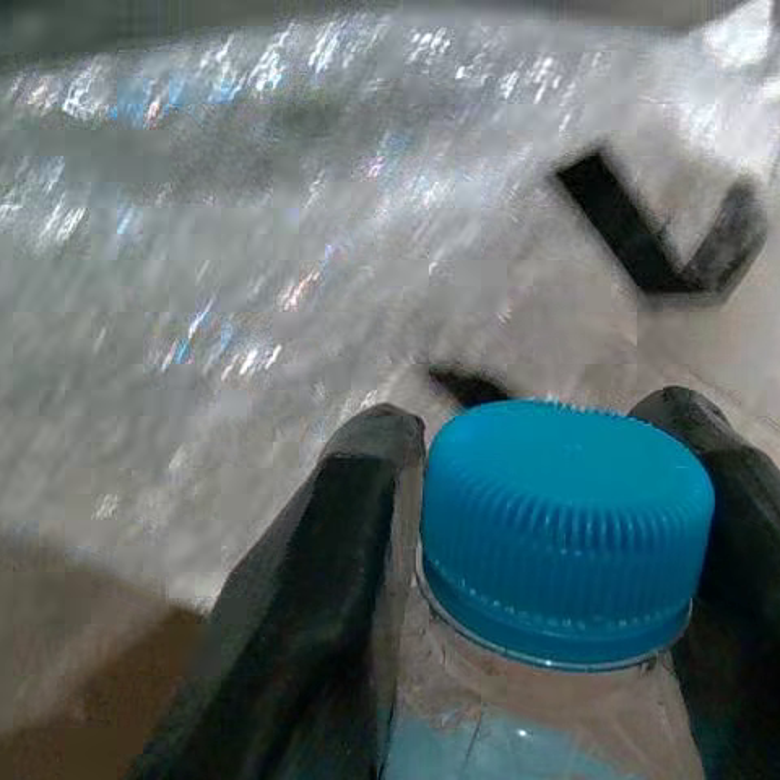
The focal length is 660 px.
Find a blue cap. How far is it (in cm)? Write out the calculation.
Pixel: (567, 522)
Endpoints: (422, 508), (702, 561)
Span in pixels = √((702 - 422)² + (561 - 508)²) = 285 px
Real span ≈ 2.9 cm
Depth = focal length × real span / span in pixels = 660 × 2.9 / 285 = 6.7 cm
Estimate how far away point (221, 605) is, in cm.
6.2
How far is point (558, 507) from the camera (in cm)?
6.2
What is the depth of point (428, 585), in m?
0.072
